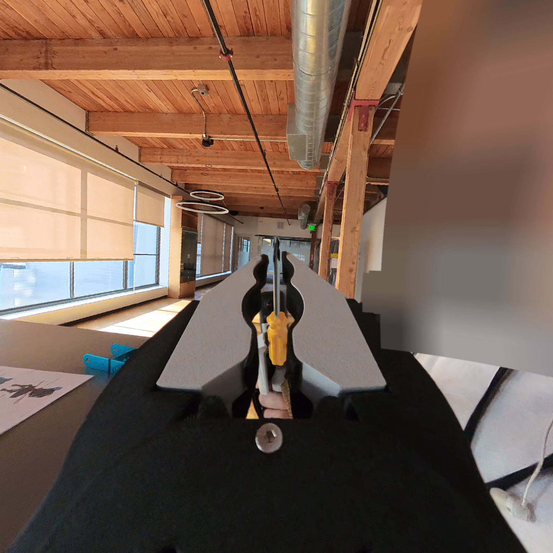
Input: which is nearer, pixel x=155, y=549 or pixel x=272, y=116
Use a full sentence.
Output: Out of pixel x=155, y=549 and pixel x=272, y=116, closest to the camera is pixel x=155, y=549.
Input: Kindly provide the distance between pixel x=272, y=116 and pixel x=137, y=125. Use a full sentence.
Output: A straight line from pixel x=272, y=116 to pixel x=137, y=125 would be 213 cm long.
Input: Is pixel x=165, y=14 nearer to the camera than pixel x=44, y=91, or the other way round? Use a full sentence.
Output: In the depth comparison of pixel x=44, y=91 and pixel x=165, y=14, the closer one is pixel x=165, y=14.
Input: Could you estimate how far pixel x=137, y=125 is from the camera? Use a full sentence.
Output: Pixel x=137, y=125 sits 361 cm from the camera.
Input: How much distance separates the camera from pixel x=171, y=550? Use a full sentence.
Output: In this image, the depth of pixel x=171, y=550 is roughly 4 cm.
